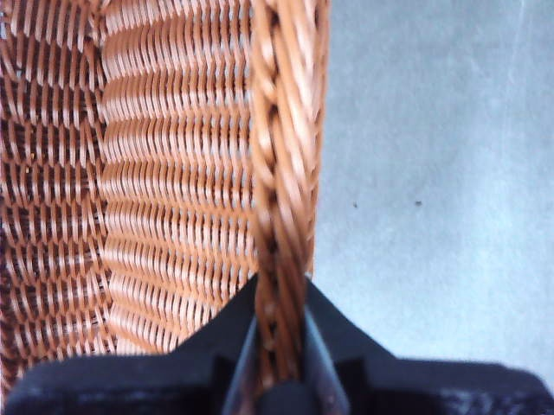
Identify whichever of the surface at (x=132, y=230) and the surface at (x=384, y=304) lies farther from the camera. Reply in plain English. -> The surface at (x=384, y=304) is the more distant one.
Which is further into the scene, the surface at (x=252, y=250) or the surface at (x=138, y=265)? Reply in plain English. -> The surface at (x=138, y=265), it's more distant.
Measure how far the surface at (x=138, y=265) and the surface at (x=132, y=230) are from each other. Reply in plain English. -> Straight line: 0.022m.
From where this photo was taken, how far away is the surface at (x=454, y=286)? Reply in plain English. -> The surface at (x=454, y=286) sits about 0.324m away.
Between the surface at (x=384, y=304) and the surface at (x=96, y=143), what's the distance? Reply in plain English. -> Estimated: 0.257m.
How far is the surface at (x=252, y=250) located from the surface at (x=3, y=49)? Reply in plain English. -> roughly 0.184m
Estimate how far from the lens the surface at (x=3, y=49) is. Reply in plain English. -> 0.218m, roughly.
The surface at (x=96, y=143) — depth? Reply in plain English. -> 0.250m.
